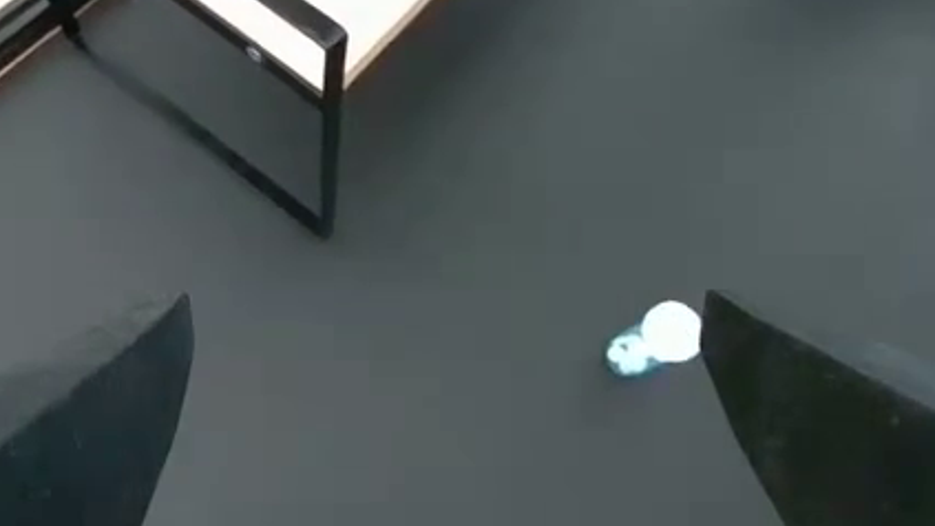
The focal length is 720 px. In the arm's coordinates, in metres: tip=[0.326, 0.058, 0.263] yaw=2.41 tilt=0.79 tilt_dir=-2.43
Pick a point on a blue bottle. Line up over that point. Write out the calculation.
Blue bottle: pixel (655, 339)
Where the gripper would land: (331, 465)
Offset right in the picture ≈ 0.143 m
Offset up in the picture ≈ 0.049 m
Picture right, in the arm's axes = (cos(yaw), sin(yaw)) = (cos(2.41), sin(2.41)) = (-0.744, 0.668)
Picture up, in the arm's axes = (-sin(yaw), cos(yaw)) = (-0.668, -0.744)
Move = offset right × picture right + offset up × picture up = 0.143 × (-0.744, 0.668) + 0.049 × (-0.668, -0.744) = (-0.139, 0.059) m
Target = tip + move = (0.326, 0.058) + (-0.139, 0.059) = (0.187, 0.117) m
Distance to move = √((-0.139)² + 0.059²) = 0.151 m
Lined up to begin with (within 0.02 m)? 0.151 ≥ 0.02, so no
